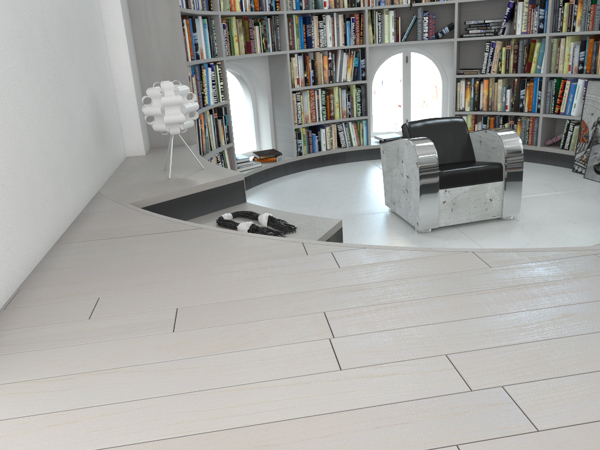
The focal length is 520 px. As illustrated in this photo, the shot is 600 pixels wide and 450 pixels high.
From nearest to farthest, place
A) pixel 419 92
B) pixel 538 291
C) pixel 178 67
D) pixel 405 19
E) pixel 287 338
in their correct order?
1. pixel 287 338
2. pixel 538 291
3. pixel 178 67
4. pixel 405 19
5. pixel 419 92

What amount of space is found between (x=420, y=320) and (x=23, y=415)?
0.93m

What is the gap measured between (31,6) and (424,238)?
271cm

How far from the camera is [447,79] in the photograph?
6046mm

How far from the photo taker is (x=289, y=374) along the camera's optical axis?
1.15 m

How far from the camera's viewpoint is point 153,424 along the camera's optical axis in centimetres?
103

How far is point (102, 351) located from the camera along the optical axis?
4.23 ft

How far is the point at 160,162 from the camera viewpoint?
3359mm

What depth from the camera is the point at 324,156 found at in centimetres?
583

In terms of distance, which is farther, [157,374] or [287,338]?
[287,338]

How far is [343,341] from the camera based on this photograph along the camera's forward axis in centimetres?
126

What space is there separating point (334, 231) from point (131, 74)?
1874mm

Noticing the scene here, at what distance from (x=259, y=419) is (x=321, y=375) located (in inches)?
7.1

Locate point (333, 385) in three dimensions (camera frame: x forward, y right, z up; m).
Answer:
(1.10, 0.07, -0.37)

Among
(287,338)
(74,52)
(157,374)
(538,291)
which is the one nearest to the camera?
(157,374)

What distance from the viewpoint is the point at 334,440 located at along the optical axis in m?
0.96

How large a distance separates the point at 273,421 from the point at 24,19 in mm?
1802

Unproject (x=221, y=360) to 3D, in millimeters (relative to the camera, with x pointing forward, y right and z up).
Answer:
(1221, -184, -354)

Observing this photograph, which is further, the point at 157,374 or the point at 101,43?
the point at 101,43

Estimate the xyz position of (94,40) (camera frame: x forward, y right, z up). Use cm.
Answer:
(306, -121, 99)

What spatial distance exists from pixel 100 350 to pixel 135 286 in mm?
352

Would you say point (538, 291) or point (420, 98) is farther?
point (420, 98)

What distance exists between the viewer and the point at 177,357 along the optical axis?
124 cm
